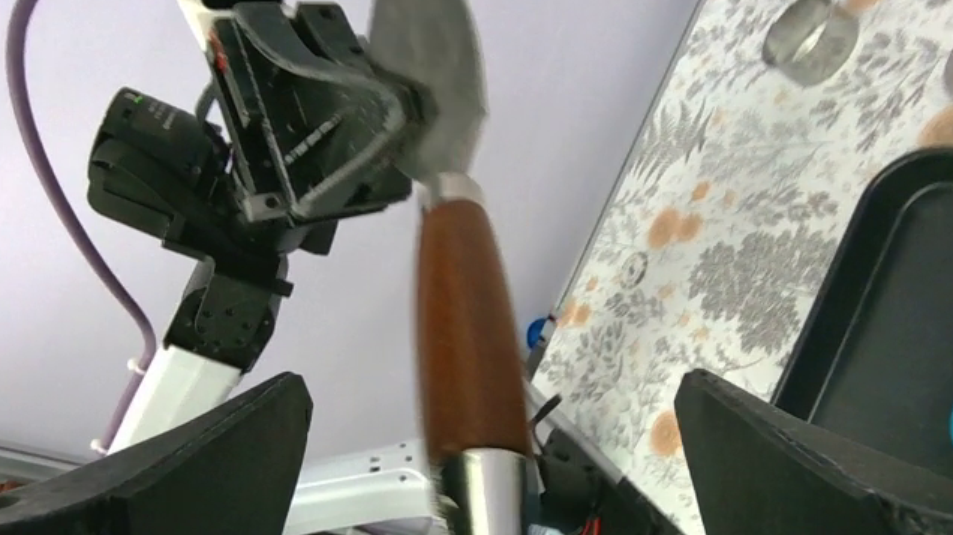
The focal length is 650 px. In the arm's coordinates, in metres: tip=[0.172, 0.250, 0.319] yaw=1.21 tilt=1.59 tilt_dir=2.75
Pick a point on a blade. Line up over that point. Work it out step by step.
Blade: pixel (421, 42)
Spot straight below the gripper: (492, 385)
Gap right in the picture ≈ 0.003 m
Gap up in the picture ≈ 0.131 m
Picture right, in the arm's axes = (cos(yaw), sin(yaw)) = (cos(1.21), sin(1.21)) = (0.353, 0.936)
Picture up, in the arm's axes = (-sin(yaw), cos(yaw)) = (-0.936, 0.353)
Move = gap right × picture right + gap up × picture up = 0.003 × (0.353, 0.936) + 0.131 × (-0.936, 0.353) = (-0.122, 0.049) m
Target = tip + move = (0.172, 0.250) + (-0.122, 0.049) = (0.050, 0.299) m
Distance to move = √((-0.122)² + 0.049²) = 0.131 m
Already lined up (within 0.02 m)? 0.131 ≥ 0.02, so no
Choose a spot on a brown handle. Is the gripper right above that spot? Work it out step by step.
Brown handle: pixel (469, 358)
Spot straight below the gripper: (492, 385)
Gap right in the picture ≈ 0.005 m, ignoring height (the point only appears left of the landing spot because of the viewpoint)
Gap up in the picture ≈ 0.001 m
Picture right, in the arm's axes = (cos(yaw), sin(yaw)) = (cos(1.21), sin(1.21)) = (0.353, 0.936)
Picture up, in the arm's axes = (-sin(yaw), cos(yaw)) = (-0.936, 0.353)
Move = gap right × picture right + gap up × picture up = 0.005 × (0.353, 0.936) + 0.001 × (-0.936, 0.353) = (0.001, 0.005) m
Target = tip + move = (0.172, 0.250) + (0.001, 0.005) = (0.173, 0.255) m
Distance to move = √(0.001² + 0.005²) = 0.005 m
Lined up (within 0.02 m)? 0.005 < 0.02, so yes
